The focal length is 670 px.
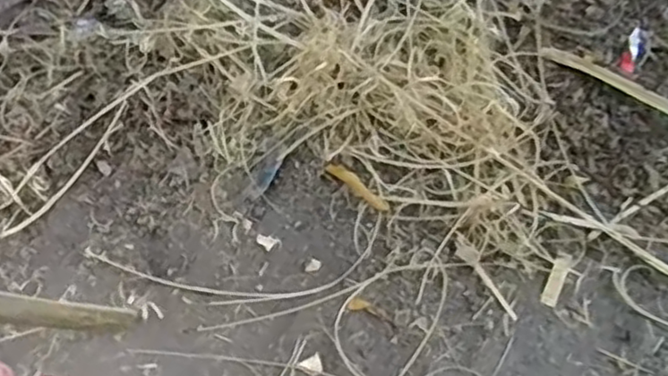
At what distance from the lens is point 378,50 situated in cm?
83.2

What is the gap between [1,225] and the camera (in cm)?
78.0

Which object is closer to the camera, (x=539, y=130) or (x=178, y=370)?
(x=178, y=370)

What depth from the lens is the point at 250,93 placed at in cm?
79.8

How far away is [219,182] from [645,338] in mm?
535

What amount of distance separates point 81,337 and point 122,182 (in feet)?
0.60

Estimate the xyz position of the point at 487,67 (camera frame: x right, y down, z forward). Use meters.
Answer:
(0.188, -0.148, 0.821)

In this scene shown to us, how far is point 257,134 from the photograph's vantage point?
31.64 inches

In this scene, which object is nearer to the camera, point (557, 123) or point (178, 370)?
point (178, 370)

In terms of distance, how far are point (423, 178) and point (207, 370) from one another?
33.5cm

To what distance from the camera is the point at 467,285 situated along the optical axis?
0.81 metres

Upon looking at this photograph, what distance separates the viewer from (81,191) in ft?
2.64

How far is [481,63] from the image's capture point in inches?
32.33

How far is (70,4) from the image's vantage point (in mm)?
826

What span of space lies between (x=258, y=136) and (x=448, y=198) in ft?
0.79

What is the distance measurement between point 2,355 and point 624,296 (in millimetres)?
722

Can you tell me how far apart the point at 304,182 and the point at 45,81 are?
33.6cm

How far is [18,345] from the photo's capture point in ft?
2.46

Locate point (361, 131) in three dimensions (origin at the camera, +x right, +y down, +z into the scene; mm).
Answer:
(33, -69, 811)

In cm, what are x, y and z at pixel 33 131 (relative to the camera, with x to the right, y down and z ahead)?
(-35.4, -6.7, 79.0)
